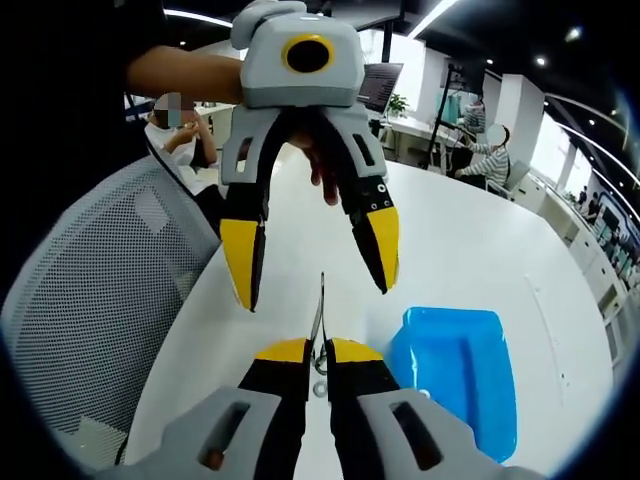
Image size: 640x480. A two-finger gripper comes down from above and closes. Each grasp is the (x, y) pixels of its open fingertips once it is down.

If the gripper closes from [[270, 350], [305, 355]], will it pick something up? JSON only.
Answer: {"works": false, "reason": "finger_hits_object"}

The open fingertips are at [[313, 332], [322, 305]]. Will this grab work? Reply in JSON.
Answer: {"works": false, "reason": "too_narrow"}

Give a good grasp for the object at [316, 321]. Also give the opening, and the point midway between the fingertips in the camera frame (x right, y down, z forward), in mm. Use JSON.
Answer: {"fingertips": [[295, 318], [340, 322]], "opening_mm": 46, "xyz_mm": [-4, 78, 204]}

